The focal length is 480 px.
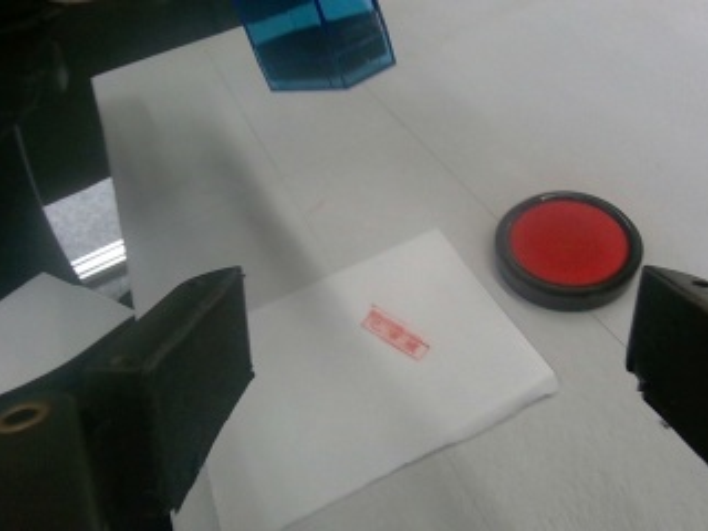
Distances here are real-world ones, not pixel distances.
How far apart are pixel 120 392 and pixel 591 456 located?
0.573ft

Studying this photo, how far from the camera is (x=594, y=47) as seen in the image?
0.35 meters

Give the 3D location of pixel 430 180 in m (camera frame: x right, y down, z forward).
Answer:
(0.047, -0.052, 0.291)

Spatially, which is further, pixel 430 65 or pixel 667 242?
pixel 430 65

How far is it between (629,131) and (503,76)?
0.10 m

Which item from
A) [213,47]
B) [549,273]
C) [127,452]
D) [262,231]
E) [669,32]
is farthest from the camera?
[213,47]

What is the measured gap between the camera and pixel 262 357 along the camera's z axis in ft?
0.78

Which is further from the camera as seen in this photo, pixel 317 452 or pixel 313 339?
pixel 313 339

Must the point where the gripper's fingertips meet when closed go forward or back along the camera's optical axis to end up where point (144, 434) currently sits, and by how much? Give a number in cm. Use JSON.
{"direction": "back", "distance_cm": 4.7}

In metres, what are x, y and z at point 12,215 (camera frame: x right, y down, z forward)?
(-0.267, -0.039, 0.400)

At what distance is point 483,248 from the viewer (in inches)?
9.85

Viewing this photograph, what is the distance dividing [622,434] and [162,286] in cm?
24.3

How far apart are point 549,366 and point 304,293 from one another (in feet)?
0.42

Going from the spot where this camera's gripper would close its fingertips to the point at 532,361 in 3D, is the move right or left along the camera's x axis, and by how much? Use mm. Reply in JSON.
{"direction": "right", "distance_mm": 60}

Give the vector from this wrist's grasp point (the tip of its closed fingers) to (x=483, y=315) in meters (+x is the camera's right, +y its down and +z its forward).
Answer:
(0.043, 0.017, 0.114)

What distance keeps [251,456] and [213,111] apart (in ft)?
0.93

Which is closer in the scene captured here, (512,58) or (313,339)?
(313,339)

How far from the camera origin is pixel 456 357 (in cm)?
21.4

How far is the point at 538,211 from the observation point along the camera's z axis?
9.54 inches

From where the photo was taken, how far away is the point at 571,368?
199 mm

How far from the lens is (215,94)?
1.335ft

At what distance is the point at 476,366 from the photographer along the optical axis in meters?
0.21

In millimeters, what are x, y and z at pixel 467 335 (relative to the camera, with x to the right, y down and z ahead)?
(53, 32, 220)

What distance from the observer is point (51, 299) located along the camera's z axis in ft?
1.07

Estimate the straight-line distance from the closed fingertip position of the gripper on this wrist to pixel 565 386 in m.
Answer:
0.12

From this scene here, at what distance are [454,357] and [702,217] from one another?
15.0cm

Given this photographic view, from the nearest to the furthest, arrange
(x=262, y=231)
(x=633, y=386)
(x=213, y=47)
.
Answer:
(x=633, y=386) → (x=262, y=231) → (x=213, y=47)
